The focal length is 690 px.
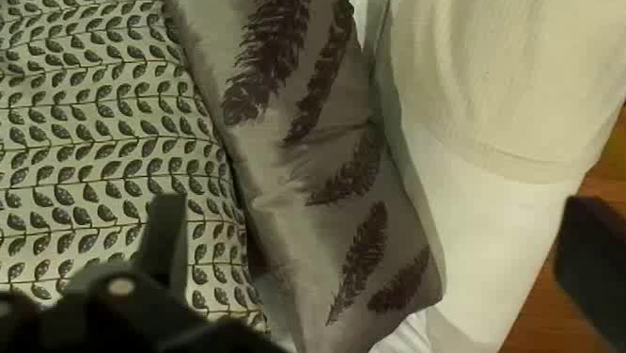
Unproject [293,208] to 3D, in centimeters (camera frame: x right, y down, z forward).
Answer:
(-2.0, 3.2, 69.9)

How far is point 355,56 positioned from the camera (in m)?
0.780

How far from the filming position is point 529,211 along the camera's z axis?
82.0cm

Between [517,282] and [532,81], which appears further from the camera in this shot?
[517,282]

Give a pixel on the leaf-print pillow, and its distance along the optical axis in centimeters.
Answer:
(54, 136), 62.2 centimeters

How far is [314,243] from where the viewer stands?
70.0cm

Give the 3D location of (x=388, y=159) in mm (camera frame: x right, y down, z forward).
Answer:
(88, -21, 834)

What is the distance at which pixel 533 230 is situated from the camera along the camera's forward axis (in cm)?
84.2

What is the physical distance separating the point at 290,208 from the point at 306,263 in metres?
0.057

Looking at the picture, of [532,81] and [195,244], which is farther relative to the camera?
[532,81]

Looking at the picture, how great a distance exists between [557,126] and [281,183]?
0.971 ft

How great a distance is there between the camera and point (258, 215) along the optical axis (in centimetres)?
70.4

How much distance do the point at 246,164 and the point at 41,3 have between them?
0.906 feet

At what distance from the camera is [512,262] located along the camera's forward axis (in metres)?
0.866

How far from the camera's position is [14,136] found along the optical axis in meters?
0.614

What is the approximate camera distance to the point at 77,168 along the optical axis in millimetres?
615

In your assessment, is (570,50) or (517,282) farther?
(517,282)

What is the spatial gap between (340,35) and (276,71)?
103 millimetres
